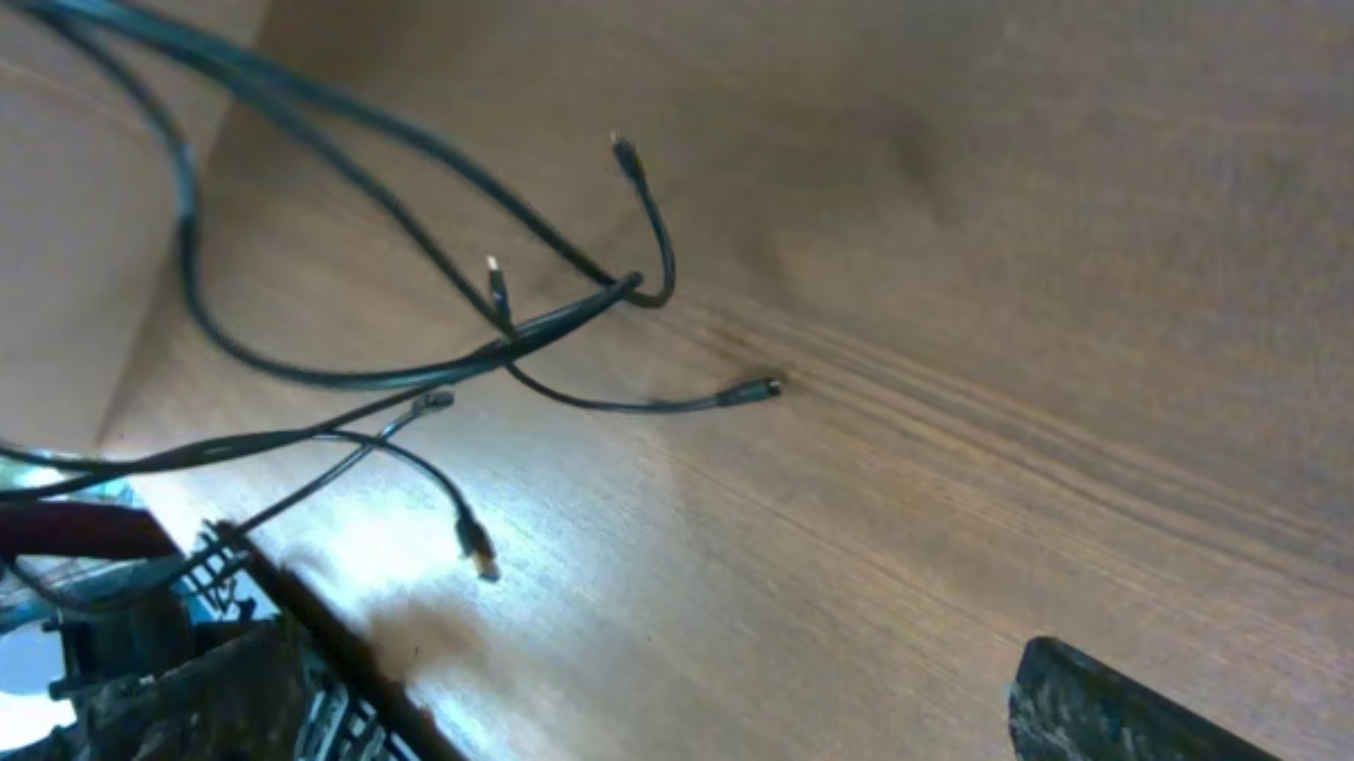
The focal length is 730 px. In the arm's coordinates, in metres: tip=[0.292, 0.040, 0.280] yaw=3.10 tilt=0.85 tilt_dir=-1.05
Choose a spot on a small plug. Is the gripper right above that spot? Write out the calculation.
Small plug: pixel (753, 391)
Spot straight below the gripper: (992, 617)
Gap right in the picture ≈ -0.116 m
Gap up in the picture ≈ 0.124 m
Picture right, in the arm's axes = (cos(yaw), sin(yaw)) = (cos(3.10), sin(3.10)) = (-0.999, 0.042)
Picture up, in the arm's axes = (-sin(yaw), cos(yaw)) = (-0.042, -0.999)
Move = gap right × picture right + gap up × picture up = -0.116 × (-0.999, 0.042) + 0.124 × (-0.042, -0.999) = (0.111, -0.129) m
New position = tip + move = (0.292, 0.040) + (0.111, -0.129) = (0.403, -0.089) m
Distance to move = √(0.111² + (-0.129)²) = 0.170 m
Lined up (within 0.02 m)? 0.170 ≥ 0.02, so no
